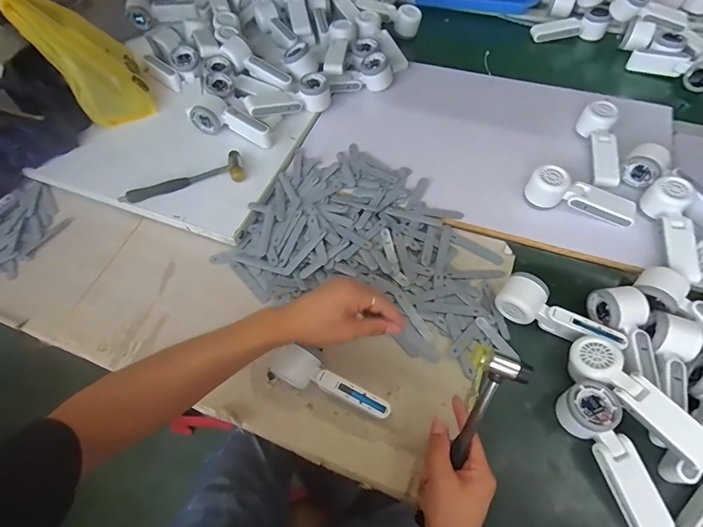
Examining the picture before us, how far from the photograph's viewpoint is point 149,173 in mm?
883

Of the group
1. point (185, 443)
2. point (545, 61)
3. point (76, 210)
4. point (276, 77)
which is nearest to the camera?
point (76, 210)

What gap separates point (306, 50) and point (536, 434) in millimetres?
747

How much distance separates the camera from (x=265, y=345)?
44.4 centimetres

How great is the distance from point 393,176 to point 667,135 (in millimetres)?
493

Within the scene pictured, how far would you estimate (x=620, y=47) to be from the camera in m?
0.856

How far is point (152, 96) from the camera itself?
0.796m

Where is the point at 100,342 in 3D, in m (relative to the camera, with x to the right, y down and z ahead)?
(-0.383, 0.120, 0.601)

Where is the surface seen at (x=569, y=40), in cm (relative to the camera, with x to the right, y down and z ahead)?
(49.5, -50.7, 89.7)

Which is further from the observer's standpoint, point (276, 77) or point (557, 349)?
point (276, 77)

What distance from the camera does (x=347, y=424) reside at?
1.710 ft

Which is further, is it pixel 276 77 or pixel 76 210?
pixel 276 77

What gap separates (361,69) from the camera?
2.557 feet

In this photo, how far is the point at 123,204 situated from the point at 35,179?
0.277 meters

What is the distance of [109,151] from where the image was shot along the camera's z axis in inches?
31.66

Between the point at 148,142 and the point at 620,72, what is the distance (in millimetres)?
1017

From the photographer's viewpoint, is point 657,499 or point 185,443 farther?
point 185,443

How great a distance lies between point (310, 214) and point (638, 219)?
1.691ft

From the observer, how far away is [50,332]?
2.012 ft

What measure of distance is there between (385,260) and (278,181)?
247mm

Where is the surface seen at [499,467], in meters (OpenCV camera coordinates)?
(0.178, 0.245, 0.473)

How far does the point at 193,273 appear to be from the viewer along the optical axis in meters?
0.653

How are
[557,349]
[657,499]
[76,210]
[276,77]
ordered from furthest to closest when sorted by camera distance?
[276,77] → [76,210] → [557,349] → [657,499]
